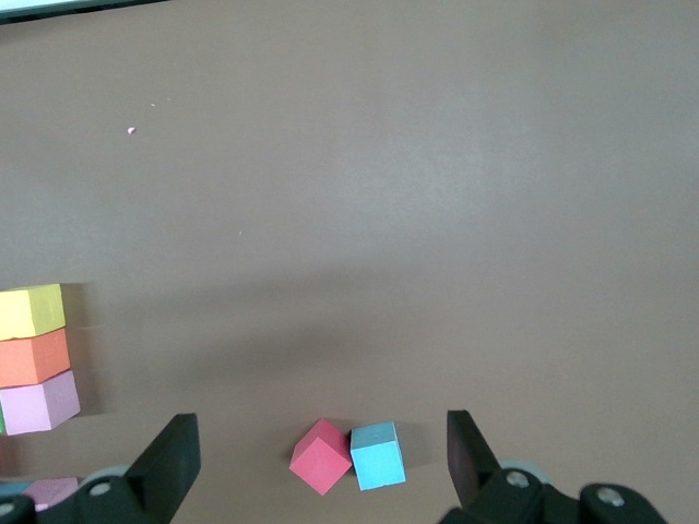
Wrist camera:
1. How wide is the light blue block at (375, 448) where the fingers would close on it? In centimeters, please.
Around 6.3 cm
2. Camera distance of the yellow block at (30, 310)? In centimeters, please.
Around 53.8 cm
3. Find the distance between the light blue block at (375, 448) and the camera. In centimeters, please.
Around 55.2 cm
